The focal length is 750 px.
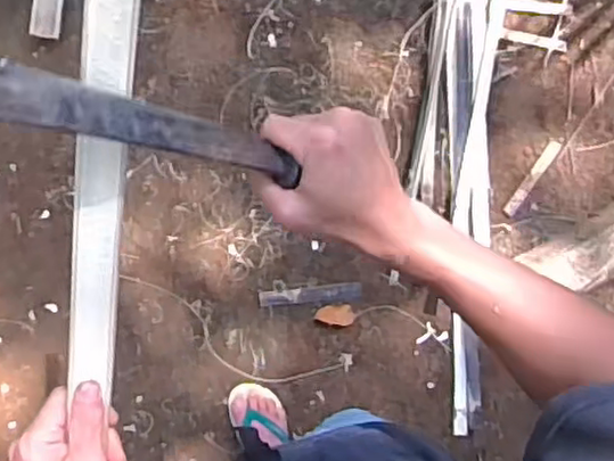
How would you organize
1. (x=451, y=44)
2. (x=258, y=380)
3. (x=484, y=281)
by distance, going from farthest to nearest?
1. (x=451, y=44)
2. (x=258, y=380)
3. (x=484, y=281)

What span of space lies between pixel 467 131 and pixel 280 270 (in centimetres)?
49.9

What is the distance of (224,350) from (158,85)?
57.4 cm

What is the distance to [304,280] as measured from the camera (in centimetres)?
155.5

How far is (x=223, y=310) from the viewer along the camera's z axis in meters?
1.535

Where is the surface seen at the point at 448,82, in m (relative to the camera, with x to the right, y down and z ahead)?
(0.305, -0.317, 1.645)

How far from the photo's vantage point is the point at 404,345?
1.533 m

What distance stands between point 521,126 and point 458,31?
9.79 inches

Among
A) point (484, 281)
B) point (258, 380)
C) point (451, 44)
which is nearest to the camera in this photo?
point (484, 281)

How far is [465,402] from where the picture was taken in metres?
1.492

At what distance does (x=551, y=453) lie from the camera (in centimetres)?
40.4

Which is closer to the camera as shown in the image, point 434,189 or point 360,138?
point 360,138

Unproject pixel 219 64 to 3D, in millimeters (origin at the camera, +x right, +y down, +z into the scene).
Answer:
(-185, -348, 1619)

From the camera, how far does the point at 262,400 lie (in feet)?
4.808

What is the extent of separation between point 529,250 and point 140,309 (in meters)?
0.811

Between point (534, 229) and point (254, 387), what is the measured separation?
68.6cm

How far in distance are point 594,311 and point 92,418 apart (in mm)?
355

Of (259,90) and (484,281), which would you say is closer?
(484,281)

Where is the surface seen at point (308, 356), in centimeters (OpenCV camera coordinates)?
(0.2, 25.9, 151.2)

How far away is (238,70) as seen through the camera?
161.8 centimetres

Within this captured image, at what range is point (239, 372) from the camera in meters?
1.496

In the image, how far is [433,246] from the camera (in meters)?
0.522
